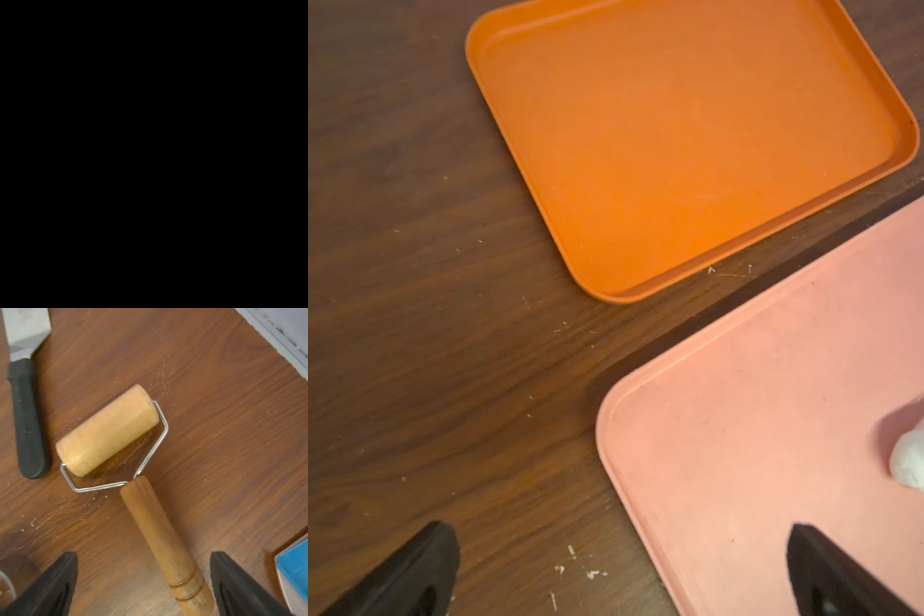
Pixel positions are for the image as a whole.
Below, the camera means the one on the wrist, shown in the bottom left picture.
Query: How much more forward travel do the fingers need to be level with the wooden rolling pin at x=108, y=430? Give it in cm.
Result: 9.3
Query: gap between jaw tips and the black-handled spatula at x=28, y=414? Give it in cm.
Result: 19.1
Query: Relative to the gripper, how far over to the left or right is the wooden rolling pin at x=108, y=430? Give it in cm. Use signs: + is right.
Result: -2.4
